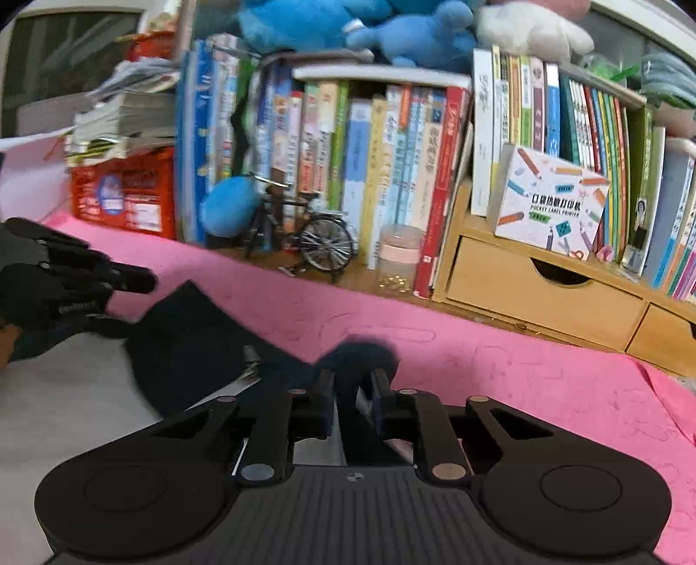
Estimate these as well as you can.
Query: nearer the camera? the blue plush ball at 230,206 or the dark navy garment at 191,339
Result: the dark navy garment
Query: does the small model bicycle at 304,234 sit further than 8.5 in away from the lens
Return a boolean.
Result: true
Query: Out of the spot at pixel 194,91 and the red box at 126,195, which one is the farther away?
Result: the red box at 126,195
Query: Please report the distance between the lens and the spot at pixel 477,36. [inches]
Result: about 10.1 in
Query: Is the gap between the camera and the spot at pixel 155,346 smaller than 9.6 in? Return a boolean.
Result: true
